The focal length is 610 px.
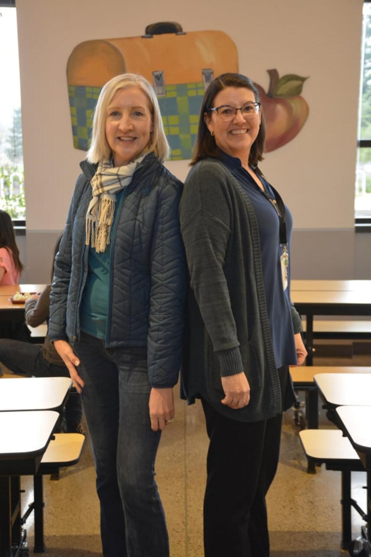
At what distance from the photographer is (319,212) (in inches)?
209

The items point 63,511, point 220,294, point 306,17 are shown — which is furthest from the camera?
point 306,17

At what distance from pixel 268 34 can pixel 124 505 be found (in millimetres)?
4452

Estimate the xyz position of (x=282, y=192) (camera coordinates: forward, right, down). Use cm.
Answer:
(527, 83, -74)

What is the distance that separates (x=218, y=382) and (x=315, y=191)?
161 inches

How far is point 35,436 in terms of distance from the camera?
4.93ft

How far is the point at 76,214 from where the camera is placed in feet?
5.46

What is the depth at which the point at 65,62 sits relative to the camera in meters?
5.20

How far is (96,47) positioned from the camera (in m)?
5.16

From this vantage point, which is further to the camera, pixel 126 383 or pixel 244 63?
pixel 244 63

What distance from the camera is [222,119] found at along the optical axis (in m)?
1.51

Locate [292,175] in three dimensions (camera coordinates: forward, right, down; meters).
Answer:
(5.28, 0.92, -0.88)

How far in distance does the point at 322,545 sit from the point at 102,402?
44.9 inches

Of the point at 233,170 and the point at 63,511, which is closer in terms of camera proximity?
the point at 233,170

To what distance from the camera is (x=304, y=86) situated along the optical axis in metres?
5.14

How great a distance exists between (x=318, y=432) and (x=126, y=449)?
2.97 feet

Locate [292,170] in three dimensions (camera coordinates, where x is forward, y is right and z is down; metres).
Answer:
(5.27, 0.92, -0.92)

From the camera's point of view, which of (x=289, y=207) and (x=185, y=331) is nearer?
(x=185, y=331)

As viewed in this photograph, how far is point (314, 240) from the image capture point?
5.33m

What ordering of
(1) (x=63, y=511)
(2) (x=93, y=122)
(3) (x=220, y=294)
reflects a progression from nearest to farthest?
(3) (x=220, y=294), (2) (x=93, y=122), (1) (x=63, y=511)

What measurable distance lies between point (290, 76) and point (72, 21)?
1.87 meters

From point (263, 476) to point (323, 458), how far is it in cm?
38

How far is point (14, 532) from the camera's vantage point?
1985 millimetres
